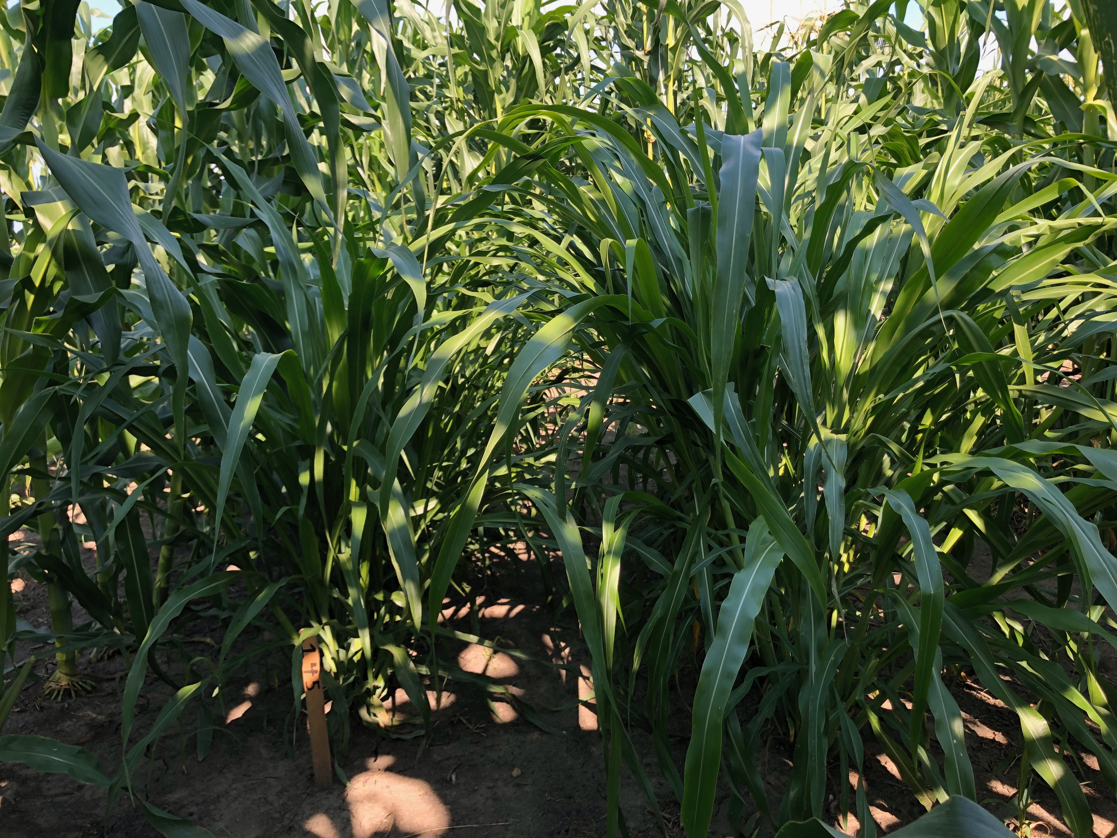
Relative to the camera, the wooden label stake near (316,712) is deeper than the green leaf near (732,254) by 0.45 m.
The distance between the lens and point (738,169) is 1.38 m.
From the lens, point (982,254) is about 1.55 m away.
